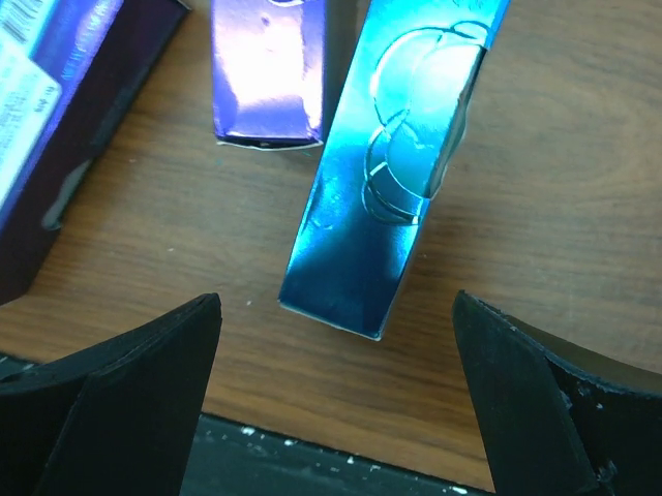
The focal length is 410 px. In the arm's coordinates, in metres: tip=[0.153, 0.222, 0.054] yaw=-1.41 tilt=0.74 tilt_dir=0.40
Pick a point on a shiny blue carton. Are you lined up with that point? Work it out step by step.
Shiny blue carton: at (396, 134)
Spot straight below the gripper: (335, 303)
Gap right in the picture ≈ 0.022 m
Gap up in the picture ≈ 0.058 m
Picture right, in the arm's axes = (cos(yaw), sin(yaw)) = (cos(-1.41), sin(-1.41)) = (0.160, -0.987)
Picture up, in the arm's axes = (-sin(yaw), cos(yaw)) = (0.987, 0.160)
Move = gap right × picture right + gap up × picture up = 0.022 × (0.160, -0.987) + 0.058 × (0.987, 0.160) = (0.061, -0.012) m
Goal = tip + move = (0.153, 0.222) + (0.061, -0.012) = (0.214, 0.210) m
Length of the move = √(0.061² + (-0.012)²) = 0.062 m
Lined up (within 0.02 m)? 0.062 ≥ 0.02, so no
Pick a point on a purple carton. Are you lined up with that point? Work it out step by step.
Purple carton: at (77, 57)
Spot straight below the gripper: (335, 303)
Gap right in the picture ≈ -0.101 m
Gap up in the picture ≈ 0.091 m
Picture right, in the arm's axes = (cos(yaw), sin(yaw)) = (cos(-1.41), sin(-1.41)) = (0.160, -0.987)
Picture up, in the arm's axes = (-sin(yaw), cos(yaw)) = (0.987, 0.160)
Move = gap right × picture right + gap up × picture up = -0.101 × (0.160, -0.987) + 0.091 × (0.987, 0.160) = (0.074, 0.114) m
Goal = tip + move = (0.153, 0.222) + (0.074, 0.114) = (0.227, 0.336) m
Length of the move = √(0.074² + 0.114²) = 0.136 m
Lined up (within 0.02 m)? 0.136 ≥ 0.02, so no
